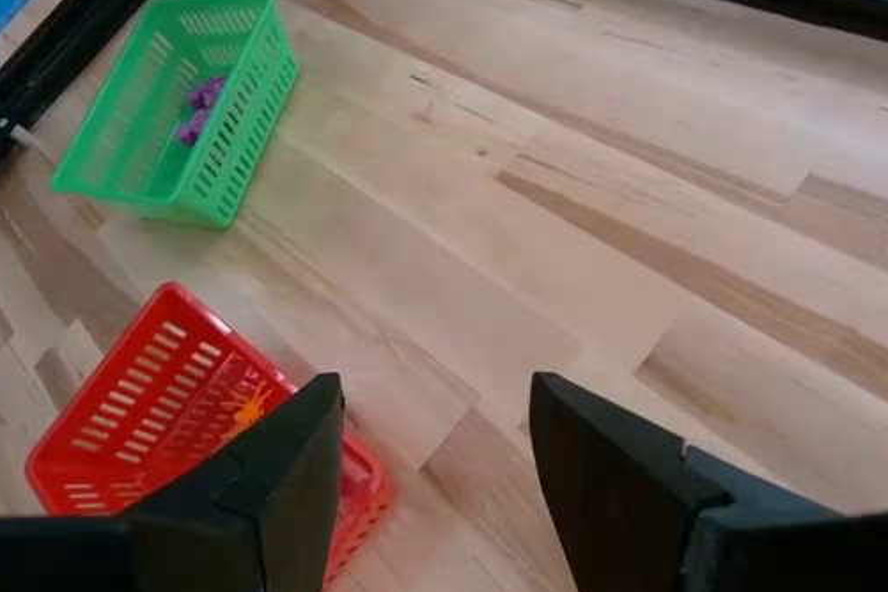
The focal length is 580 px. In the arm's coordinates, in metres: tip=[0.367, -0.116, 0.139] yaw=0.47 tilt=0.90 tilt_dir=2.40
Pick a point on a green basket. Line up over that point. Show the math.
Green basket: at (208, 34)
Where the gripper would land: (567, 492)
Gap right in the picture ≈ -0.185 m
Gap up in the picture ≈ 0.296 m
Picture right, in the arm's axes = (cos(yaw), sin(yaw)) = (cos(0.47), sin(0.47)) = (0.892, 0.453)
Picture up, in the arm's axes = (-sin(yaw), cos(yaw)) = (-0.453, 0.892)
Move = gap right * picture right + gap up * picture up = -0.185 * (0.892, 0.453) + 0.296 * (-0.453, 0.892) = (-0.299, 0.180) m
New position = tip + move = (0.367, -0.116) + (-0.299, 0.180) = (0.068, 0.064) m
Length of the move = sqrt((-0.299)^2 + 0.180^2) = 0.349 m
Lined up before moving (within 0.02 m)? 0.349 >= 0.02, so no
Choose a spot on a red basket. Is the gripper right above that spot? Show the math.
Red basket: at (185, 385)
Where the gripper would land: (567, 492)
Gap right in the picture ≈ -0.186 m
Gap up in the picture ≈ 0.062 m
Picture right, in the arm's axes = (cos(yaw), sin(yaw)) = (cos(0.47), sin(0.47)) = (0.892, 0.453)
Picture up, in the arm's axes = (-sin(yaw), cos(yaw)) = (-0.453, 0.892)
Move = gap right * picture right + gap up * picture up = -0.186 * (0.892, 0.453) + 0.062 * (-0.453, 0.892) = (-0.194, -0.029) m
New position = tip + move = (0.367, -0.116) + (-0.194, -0.029) = (0.173, -0.145) m
Length of the move = sqrt((-0.194)^2 + (-0.029)^2) = 0.196 m
Lined up (within 0.02 m)? 0.196 >= 0.02, so no
